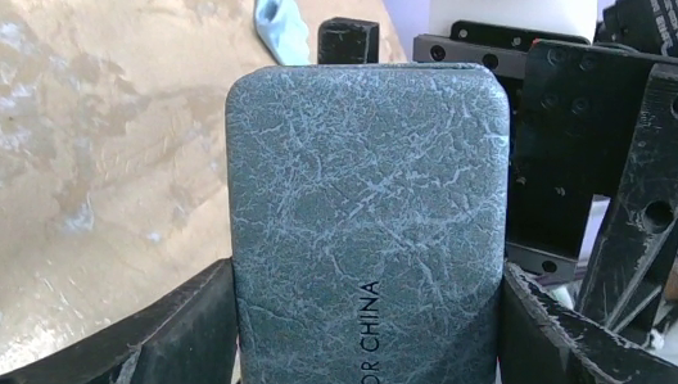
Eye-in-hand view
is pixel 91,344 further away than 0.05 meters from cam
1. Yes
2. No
1.

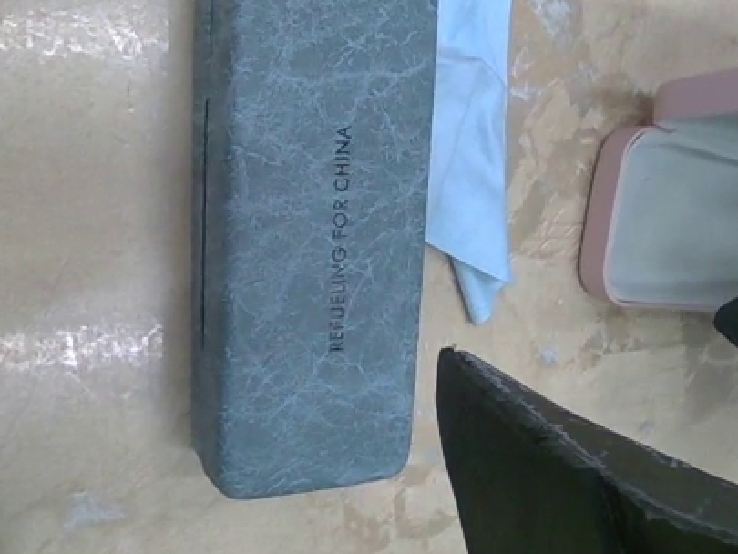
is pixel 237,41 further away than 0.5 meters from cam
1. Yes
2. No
2.

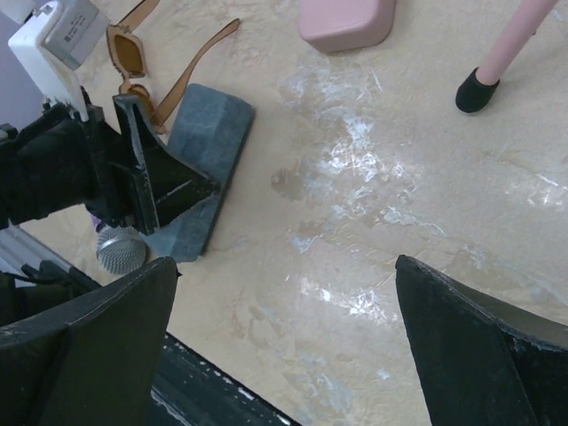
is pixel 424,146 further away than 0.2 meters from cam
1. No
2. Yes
2.

